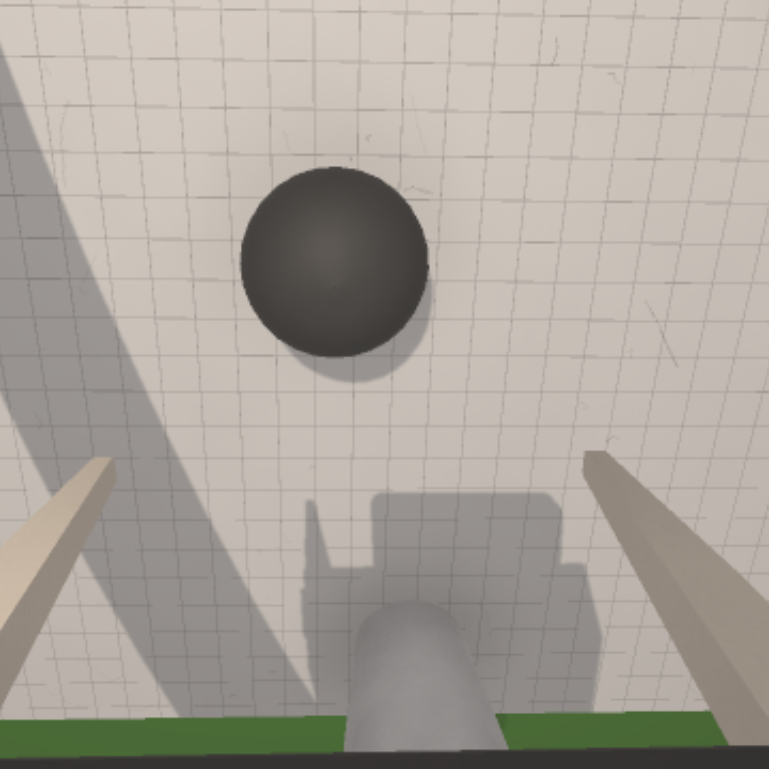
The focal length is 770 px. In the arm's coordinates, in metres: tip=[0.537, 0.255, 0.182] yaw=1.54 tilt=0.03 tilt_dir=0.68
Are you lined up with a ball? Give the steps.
Ball: at (334, 261)
Spot straight below the gripper: (339, 271)
Offset right in the image ≈ -0.001 m
Offset up in the image ≈ 0.003 m
Image right, in the arm's axes = (cos(yaw), sin(yaw)) = (cos(1.54), sin(1.54)) = (0.031, 1.000)
Image up, in the arm's axes = (-sin(yaw), cos(yaw)) = (-1.000, 0.031)
Move = offset right × image right + offset up × image up = -0.001 × (0.031, 1.000) + 0.003 × (-1.000, 0.031) = (-0.003, -0.001) m
New position = tip + move = (0.537, 0.255) + (-0.003, -0.001) = (0.534, 0.254) m
Length of the move = √((-0.003)² + (-0.001)²) = 0.003 m
Lined up (within 0.02 m)? 0.003 < 0.02, so yes
